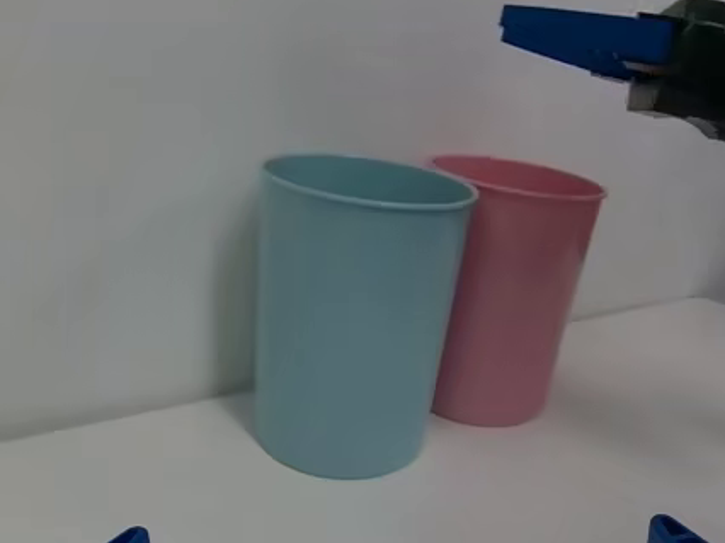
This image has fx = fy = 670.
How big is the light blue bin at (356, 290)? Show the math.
Real size: about 26.5 cm
Opposite edges: (332, 477), (372, 160)
Apparent size = sqrt((372 - 332)^2 + (477 - 160)^2) = 320 px
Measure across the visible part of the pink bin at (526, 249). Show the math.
Real size: about 24.5 cm
Opposite edges: (519, 162), (519, 422)
Apparent size = 422 - 162 = 260 px
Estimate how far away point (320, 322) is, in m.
0.448
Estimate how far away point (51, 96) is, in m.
0.440
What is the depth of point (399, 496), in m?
0.487
